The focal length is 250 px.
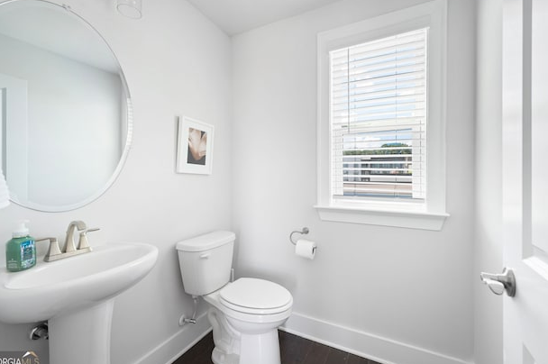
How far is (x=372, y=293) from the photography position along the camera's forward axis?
1669mm

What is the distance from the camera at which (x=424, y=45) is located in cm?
151

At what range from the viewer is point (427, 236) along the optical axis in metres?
1.51

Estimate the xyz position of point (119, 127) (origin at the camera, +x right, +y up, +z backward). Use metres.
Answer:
(-0.85, 0.30, -1.33)

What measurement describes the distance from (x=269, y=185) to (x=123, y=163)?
1047mm

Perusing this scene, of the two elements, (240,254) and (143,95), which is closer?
(143,95)

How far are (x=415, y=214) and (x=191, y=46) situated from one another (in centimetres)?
191

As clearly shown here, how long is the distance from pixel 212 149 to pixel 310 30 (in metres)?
1.17

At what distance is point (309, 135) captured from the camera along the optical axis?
1854 mm

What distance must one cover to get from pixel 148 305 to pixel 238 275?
2.65ft

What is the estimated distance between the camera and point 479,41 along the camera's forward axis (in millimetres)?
1304

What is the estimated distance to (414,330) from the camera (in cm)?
155

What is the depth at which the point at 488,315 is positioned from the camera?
3.86 ft

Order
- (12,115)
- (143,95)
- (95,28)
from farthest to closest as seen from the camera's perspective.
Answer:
(143,95) → (95,28) → (12,115)

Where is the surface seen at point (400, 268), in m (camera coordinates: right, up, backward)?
(0.81, -0.56, -1.59)

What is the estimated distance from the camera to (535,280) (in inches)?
18.7

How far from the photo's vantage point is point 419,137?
1549 mm

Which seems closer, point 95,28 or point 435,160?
point 95,28

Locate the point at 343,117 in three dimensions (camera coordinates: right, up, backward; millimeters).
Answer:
(504, 468, -1775)

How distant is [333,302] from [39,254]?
5.61 ft

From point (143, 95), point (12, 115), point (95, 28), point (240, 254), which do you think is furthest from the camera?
point (240, 254)

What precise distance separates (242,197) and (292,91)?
3.19ft
